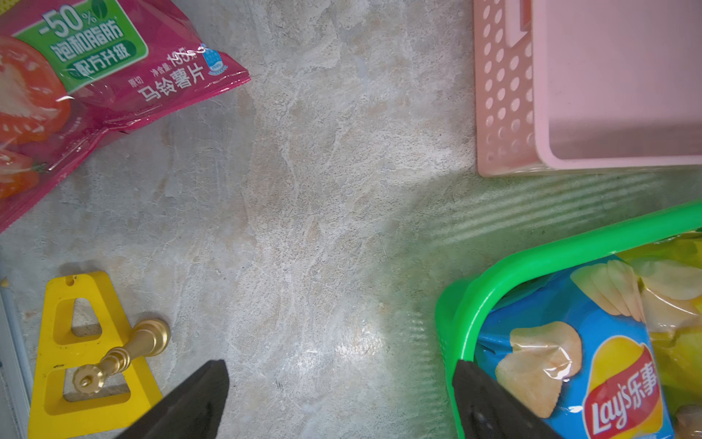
Give the depth of the pink basket at 588,77 relative to the camera.
=> 24.8 cm
I'm aiming for the pink basket at 588,77: left or right from here?
=> right
What left/right and up/down correction puts the magenta bag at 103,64 dead ahead of the jaws?
=> left 14.9 cm / up 10.4 cm
Shift needed to aim at the yellow stand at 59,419, excluding any forward motion?
=> left 22.9 cm / down 13.1 cm
